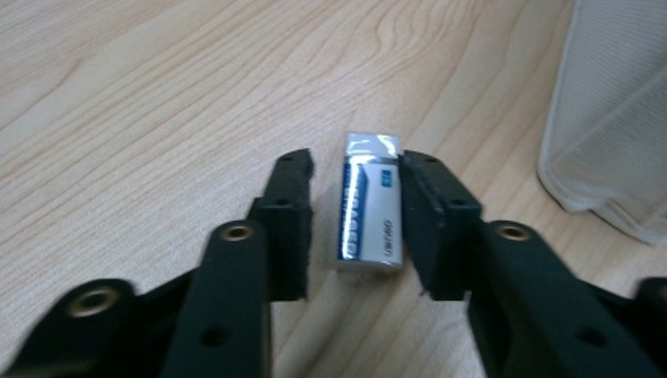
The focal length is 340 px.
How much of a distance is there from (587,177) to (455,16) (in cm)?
9.4

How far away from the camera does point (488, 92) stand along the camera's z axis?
0.134m

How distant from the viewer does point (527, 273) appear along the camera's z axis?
0.060 m

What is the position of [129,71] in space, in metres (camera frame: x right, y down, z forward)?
(-0.079, -0.046, 0.133)

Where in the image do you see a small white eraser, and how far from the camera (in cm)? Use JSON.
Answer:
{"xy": [370, 208], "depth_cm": 9.3}

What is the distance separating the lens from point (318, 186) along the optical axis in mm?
109

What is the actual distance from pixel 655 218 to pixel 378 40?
113 mm

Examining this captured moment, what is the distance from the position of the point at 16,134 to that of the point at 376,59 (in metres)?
0.135

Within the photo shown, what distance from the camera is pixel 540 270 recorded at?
61mm

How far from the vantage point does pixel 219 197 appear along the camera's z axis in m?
0.110

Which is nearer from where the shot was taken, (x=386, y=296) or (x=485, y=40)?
(x=386, y=296)

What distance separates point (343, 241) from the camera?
3.83 inches

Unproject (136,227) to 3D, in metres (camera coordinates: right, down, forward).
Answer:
(-0.060, 0.012, 0.105)

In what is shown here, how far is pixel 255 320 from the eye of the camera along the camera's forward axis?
52 mm

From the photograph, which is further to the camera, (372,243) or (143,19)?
(143,19)

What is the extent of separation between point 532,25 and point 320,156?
0.118 metres

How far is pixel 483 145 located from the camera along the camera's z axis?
0.401ft
